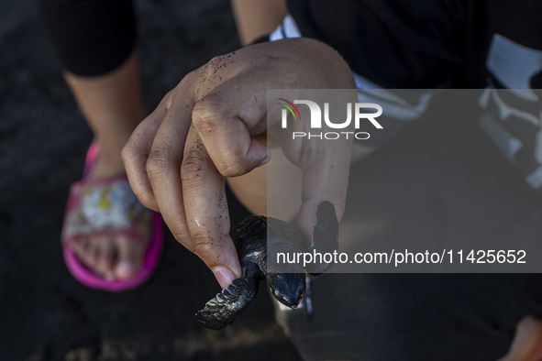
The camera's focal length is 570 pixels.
Say the depth of pixel (529, 80). Round it. 36 centimetres
Checking: how far is pixel (295, 81) from my camera right now? Round it. 29 centimetres
Guess how far the flip flop is from the lens. Round it. 59 centimetres
Need to know the nearer one: pixel (260, 227) or pixel (541, 119). pixel (260, 227)
Distance of the baby sea turtle from the lens? Round it. 30 centimetres
How far does the flip flop seen at (109, 222) sit from pixel (260, 227)? Round it. 33 centimetres
Any idea how far pixel (295, 81) is from the baby sea turtle seen at (265, 267)? Round it. 10 centimetres
